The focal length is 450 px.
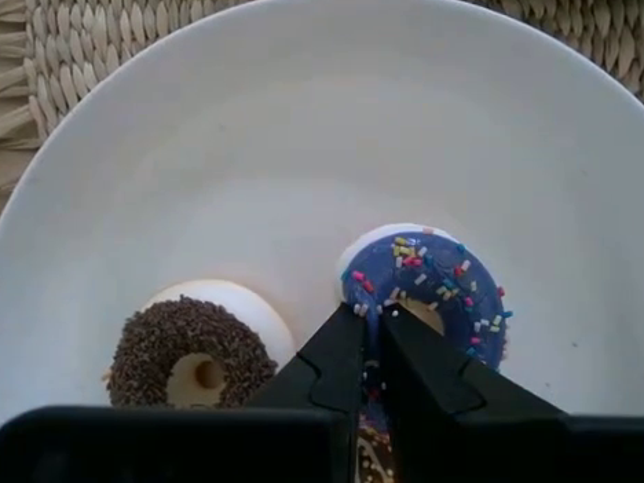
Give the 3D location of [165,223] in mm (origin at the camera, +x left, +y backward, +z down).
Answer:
(47, -134, -5)

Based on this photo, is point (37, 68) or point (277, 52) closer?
point (277, 52)

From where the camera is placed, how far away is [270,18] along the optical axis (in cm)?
11.9

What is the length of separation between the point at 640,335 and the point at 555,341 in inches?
0.82

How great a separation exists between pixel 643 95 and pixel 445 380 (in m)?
0.123

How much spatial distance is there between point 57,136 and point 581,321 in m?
0.153

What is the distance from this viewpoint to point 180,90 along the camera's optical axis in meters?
0.126

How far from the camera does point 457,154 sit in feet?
0.430

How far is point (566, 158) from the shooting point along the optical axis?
0.403 ft

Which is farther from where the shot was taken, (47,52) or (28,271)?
(47,52)

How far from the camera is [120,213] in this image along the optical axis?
13.1 centimetres

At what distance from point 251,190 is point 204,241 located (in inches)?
0.82

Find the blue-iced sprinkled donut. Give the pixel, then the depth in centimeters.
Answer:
(431, 291), 10.5 centimeters

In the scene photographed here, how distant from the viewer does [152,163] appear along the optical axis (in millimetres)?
131

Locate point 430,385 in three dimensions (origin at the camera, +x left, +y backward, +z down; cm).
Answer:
(-1.6, -6.4, 2.1)

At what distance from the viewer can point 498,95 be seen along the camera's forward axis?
0.124m

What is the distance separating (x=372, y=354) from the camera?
0.093m

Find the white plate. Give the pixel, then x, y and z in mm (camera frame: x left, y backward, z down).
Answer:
[284, 145], at (11, -135, -29)
